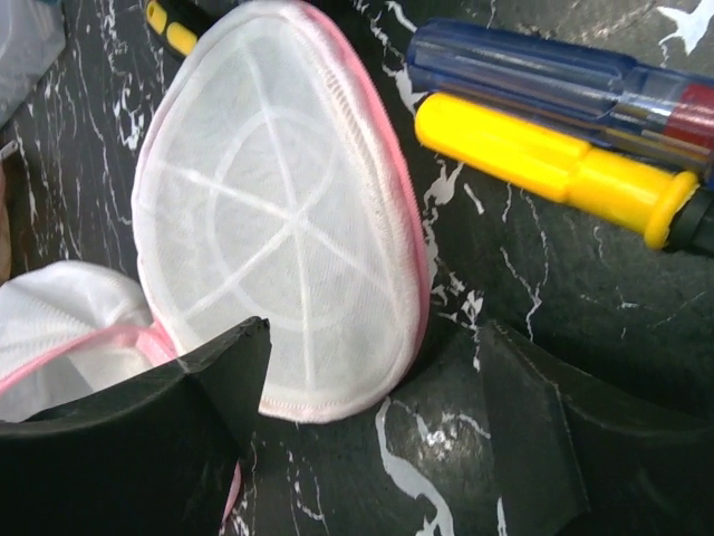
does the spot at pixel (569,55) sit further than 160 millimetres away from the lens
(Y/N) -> N
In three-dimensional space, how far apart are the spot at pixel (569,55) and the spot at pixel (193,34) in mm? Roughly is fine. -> 171 millimetres
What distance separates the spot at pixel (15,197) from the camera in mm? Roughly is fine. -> 463 millimetres
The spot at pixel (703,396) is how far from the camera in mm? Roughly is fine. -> 112 millimetres
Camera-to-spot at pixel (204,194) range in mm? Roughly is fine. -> 222 millimetres
